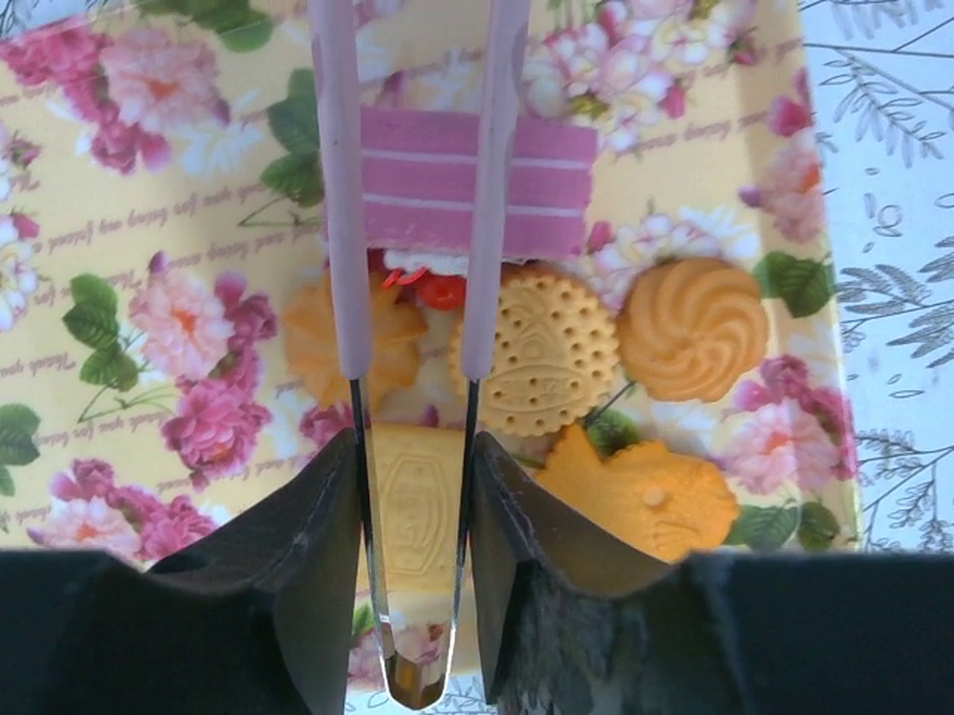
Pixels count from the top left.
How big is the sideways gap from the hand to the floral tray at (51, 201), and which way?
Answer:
Just about 0.106 metres to the left.
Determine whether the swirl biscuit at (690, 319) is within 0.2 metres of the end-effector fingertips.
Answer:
Yes
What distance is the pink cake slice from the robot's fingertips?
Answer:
0.072 metres away.
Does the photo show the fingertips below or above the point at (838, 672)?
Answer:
The fingertips appear above the point at (838, 672) in the photo.
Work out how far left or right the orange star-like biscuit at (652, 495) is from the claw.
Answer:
Just about 0.068 metres to the right.
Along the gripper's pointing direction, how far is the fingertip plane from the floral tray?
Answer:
Approx. 0.074 metres.
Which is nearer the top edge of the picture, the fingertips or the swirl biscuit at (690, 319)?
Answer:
The swirl biscuit at (690, 319) is nearer the top of the picture than the fingertips.
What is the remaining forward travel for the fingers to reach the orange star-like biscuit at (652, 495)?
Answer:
About 0.008 metres, forward only.
